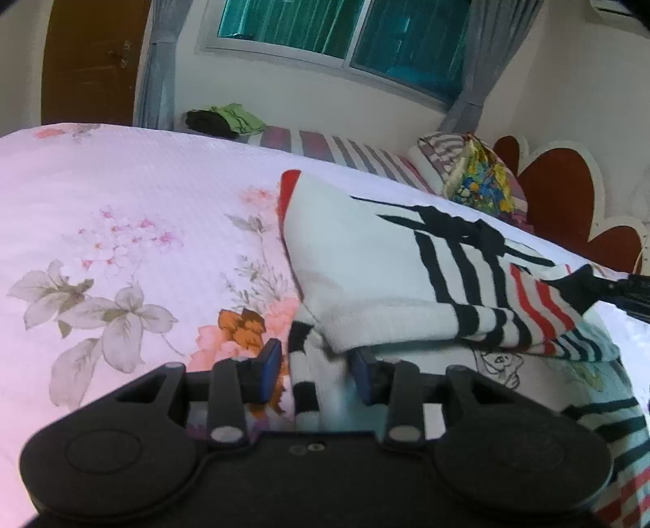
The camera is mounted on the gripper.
which of the spot at (488, 59) and the spot at (148, 217) does the camera see from farther away
The spot at (488, 59) sits farther back.

which of the colourful pillow at (479, 183) and the small white sweater at (366, 260) does the camera see from farther away
The colourful pillow sits farther back.

which of the red headboard at (561, 191) and the floral bed sheet at (122, 211) does the camera see from farther away
The red headboard sits farther back.

which of the spot at (425, 452) and the spot at (239, 138) does the camera see from farther away
The spot at (239, 138) sits farther back.

which of the spot at (139, 95) and the spot at (492, 97) does the camera see from farther away
The spot at (492, 97) sits farther back.

how about the spot at (287, 355), is it farther than 40 centimetres from the camera
no

Estimate how far the spot at (239, 138) lies from the spot at (488, 59) in the physical scene.
Roughly 157.4 centimetres.

